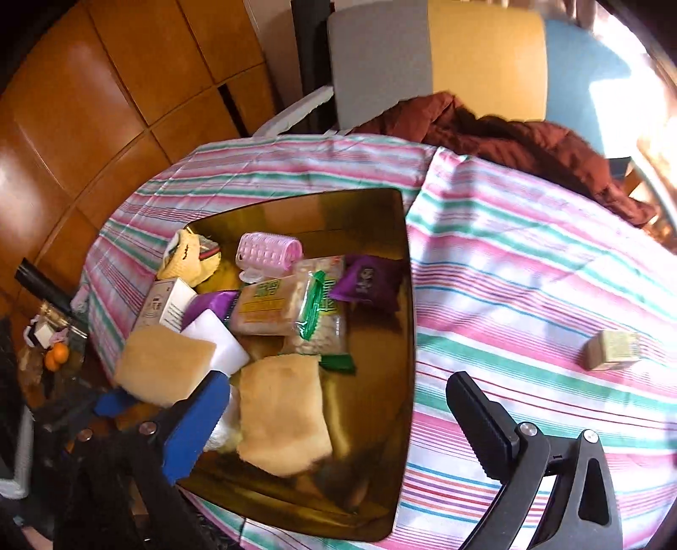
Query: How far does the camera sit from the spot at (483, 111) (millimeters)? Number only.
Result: 576
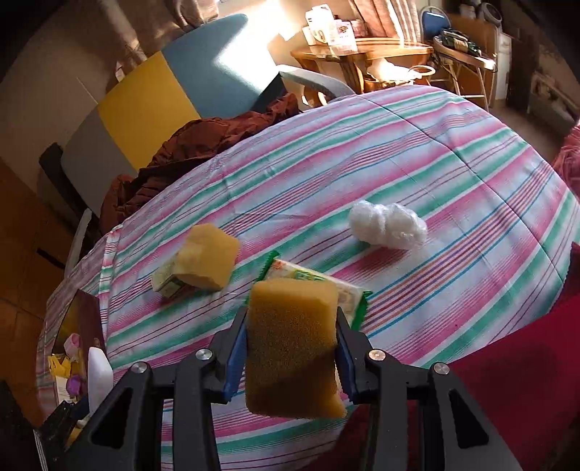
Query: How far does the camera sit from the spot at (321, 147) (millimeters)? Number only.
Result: 321
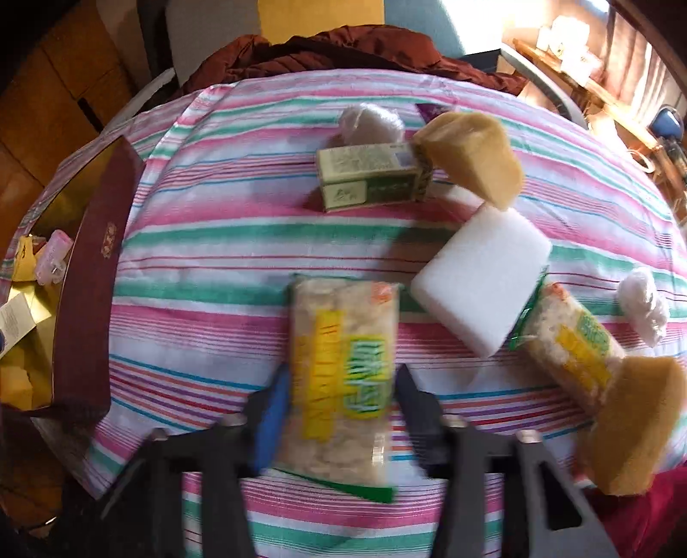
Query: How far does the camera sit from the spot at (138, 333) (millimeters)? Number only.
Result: 141
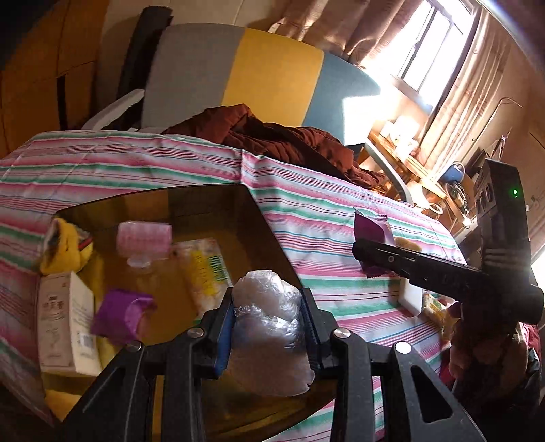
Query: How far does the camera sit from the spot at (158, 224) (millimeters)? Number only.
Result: 222
